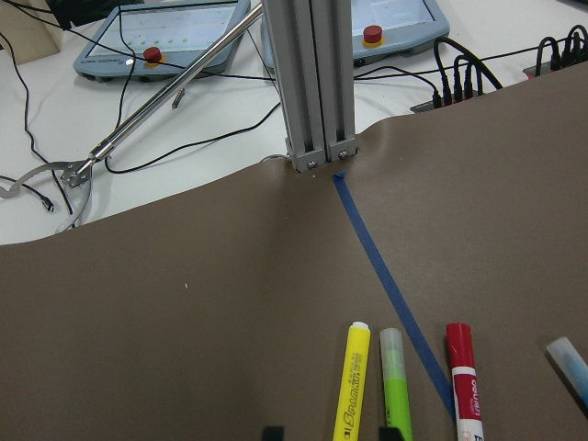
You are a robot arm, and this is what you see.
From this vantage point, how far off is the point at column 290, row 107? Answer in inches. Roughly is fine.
14 in
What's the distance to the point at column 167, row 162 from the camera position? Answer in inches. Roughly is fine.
25 in
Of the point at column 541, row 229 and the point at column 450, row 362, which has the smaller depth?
the point at column 450, row 362
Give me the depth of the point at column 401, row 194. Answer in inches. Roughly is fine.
16 in
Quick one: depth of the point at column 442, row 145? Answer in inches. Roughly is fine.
17 in
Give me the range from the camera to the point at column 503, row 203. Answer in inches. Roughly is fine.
15 in
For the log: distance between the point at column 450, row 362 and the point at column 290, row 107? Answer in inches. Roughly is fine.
9 in
